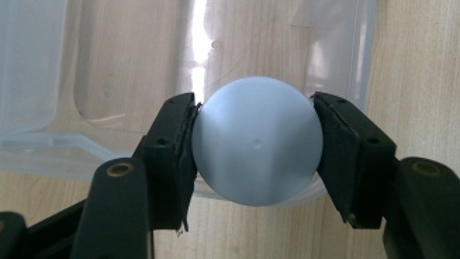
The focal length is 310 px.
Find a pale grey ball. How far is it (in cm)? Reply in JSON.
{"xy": [256, 148], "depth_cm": 8.5}
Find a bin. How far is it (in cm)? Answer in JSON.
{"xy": [138, 23], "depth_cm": 23.4}
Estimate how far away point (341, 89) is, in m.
0.222
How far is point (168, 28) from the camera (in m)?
0.232
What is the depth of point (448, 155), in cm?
21.7
